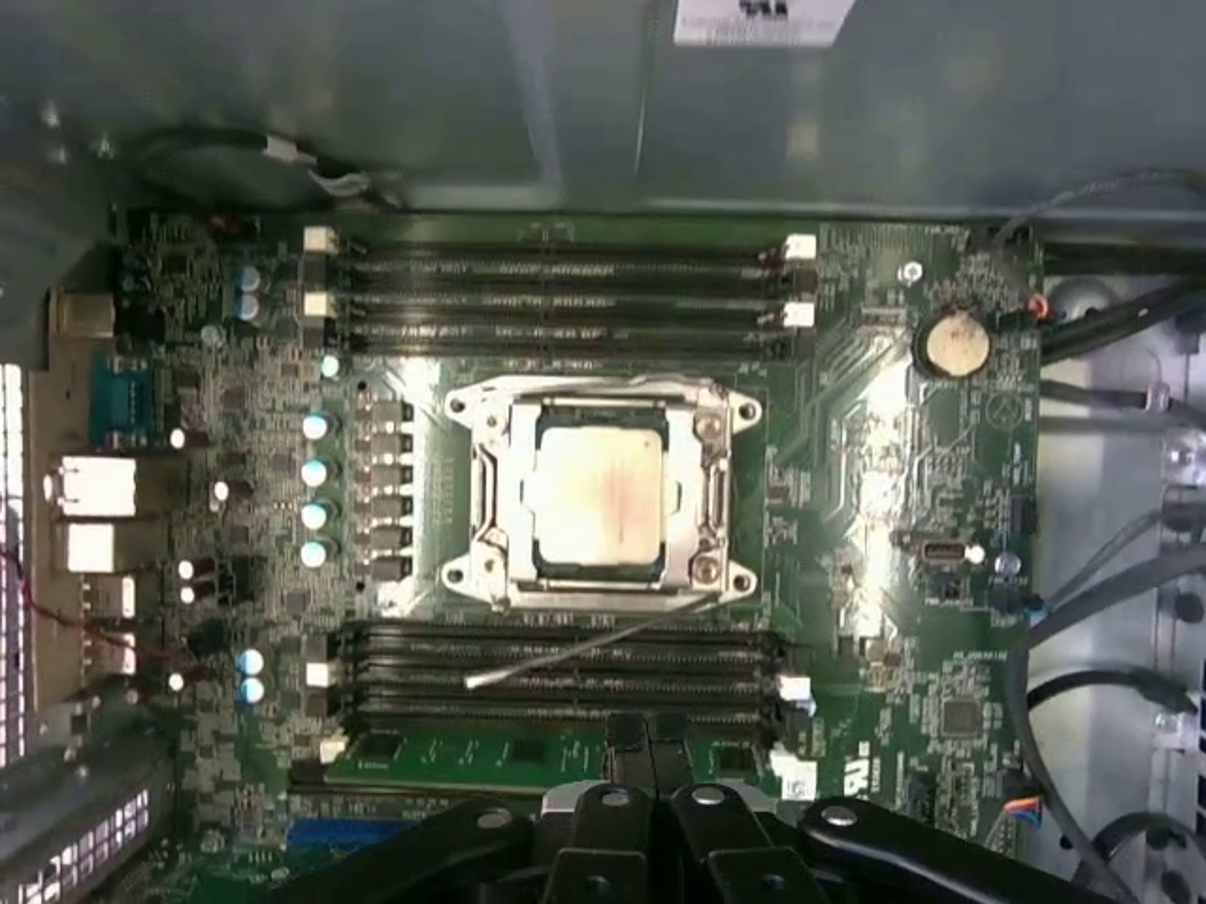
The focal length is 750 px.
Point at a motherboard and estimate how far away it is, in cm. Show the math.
Position in the image: (445, 451)
Endpoints: (68, 556), (1029, 556)
Apparent span = 1029 - 68 = 961 px
Real span ~ 30.0 cm
Distance from the camera = focal length * real span / apparent span = 750 * 30.0 / 961 = 23.4 cm
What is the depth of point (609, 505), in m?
0.238
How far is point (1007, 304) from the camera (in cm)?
24.2
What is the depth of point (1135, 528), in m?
0.257
